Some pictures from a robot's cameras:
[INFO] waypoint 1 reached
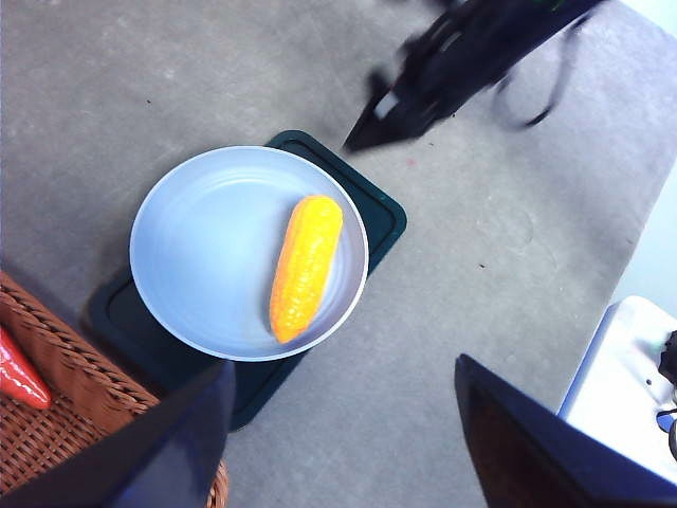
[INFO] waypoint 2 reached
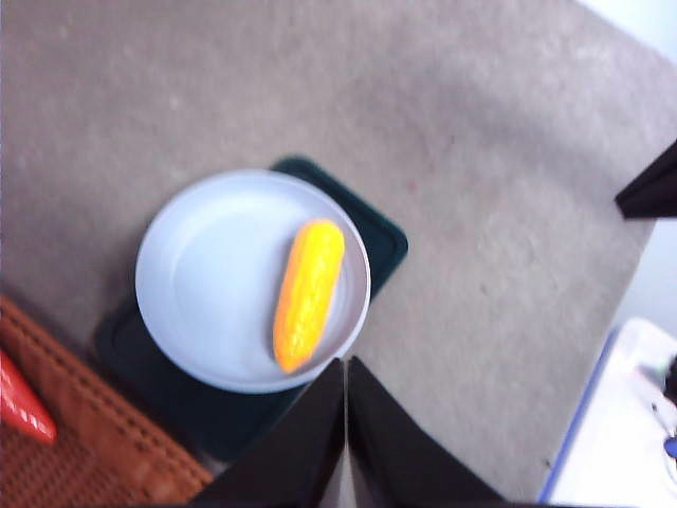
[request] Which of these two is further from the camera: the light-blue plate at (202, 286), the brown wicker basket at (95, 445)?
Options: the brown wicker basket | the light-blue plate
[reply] the light-blue plate
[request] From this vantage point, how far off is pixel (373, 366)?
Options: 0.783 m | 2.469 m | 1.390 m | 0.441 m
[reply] 0.441 m
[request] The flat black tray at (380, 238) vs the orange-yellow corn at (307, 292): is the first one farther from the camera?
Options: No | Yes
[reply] Yes
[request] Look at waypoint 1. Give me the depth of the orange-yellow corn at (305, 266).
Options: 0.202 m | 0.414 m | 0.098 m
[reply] 0.414 m
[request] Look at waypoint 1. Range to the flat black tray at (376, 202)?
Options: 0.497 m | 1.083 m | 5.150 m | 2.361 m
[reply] 0.497 m
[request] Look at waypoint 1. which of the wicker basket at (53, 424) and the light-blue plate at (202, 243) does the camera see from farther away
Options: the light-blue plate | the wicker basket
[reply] the light-blue plate
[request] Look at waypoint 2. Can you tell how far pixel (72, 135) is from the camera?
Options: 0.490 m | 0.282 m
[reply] 0.490 m
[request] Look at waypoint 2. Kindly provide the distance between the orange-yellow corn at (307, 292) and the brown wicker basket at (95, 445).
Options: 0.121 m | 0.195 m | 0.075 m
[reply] 0.195 m
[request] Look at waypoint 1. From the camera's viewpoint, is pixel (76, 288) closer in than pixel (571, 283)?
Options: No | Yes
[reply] Yes
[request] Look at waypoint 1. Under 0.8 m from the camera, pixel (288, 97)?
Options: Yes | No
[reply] Yes
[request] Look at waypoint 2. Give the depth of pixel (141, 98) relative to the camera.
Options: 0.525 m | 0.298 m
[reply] 0.525 m
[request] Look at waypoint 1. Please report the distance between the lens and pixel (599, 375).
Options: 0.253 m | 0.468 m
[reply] 0.468 m
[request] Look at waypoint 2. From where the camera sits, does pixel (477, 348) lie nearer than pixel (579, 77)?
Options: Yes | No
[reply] Yes
